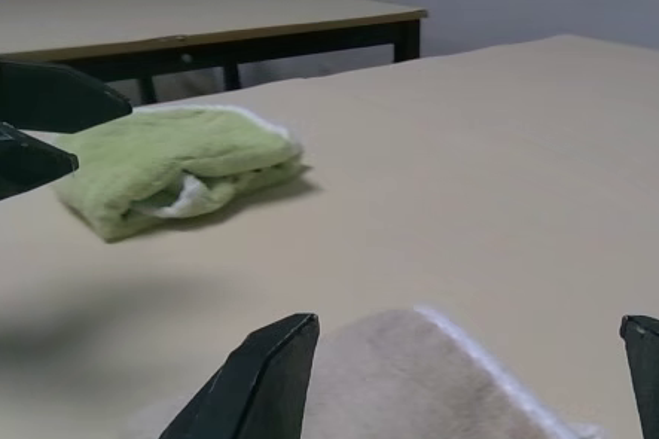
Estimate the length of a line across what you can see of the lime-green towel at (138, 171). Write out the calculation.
Real span: about 16.2 cm
Opposite edges: (59, 196), (282, 128)
Apparent span = sqrt((282 - 59)^2 + (196 - 128)^2) = 233 px
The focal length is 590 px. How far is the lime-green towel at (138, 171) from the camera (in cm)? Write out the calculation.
Depth = focal length * real span / apparent span = 590 * 16.2 / 233 = 41.0 cm
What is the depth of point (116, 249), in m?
0.38
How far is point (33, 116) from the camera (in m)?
0.26
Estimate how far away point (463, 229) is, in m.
0.42
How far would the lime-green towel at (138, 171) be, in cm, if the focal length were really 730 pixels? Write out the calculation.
Depth = focal length * real span / apparent span = 730 * 16.2 / 233 = 50.8 cm
